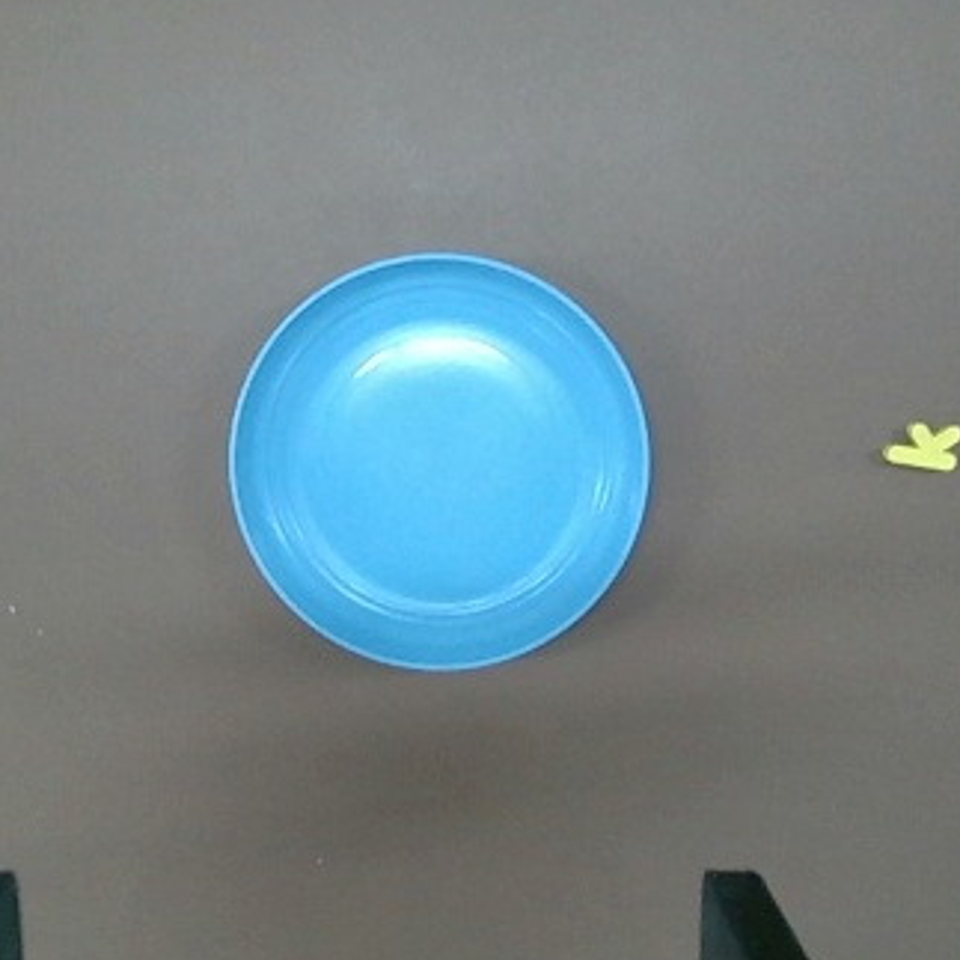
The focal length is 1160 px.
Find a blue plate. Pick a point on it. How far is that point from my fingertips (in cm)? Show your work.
Where the fingertips would meet: pixel (365, 896), depth ≈ 16.4 cm
Blue plate: pixel (441, 462), depth ≈ 55.9 cm
Ahead = object depth − fingertip depth = 55.9 − 16.4 = 39.5 cm
Right of the fingertips ≈ 1.2 cm
Down from the fingertips ≈ -6.2 cm
Total distance = √(ahead² + right² + down²) = √(39.5² + 1.2² + (-6.2)²) = 40.0 cm
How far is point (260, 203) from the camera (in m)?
0.558
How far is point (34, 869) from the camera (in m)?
0.595
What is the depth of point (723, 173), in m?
0.549
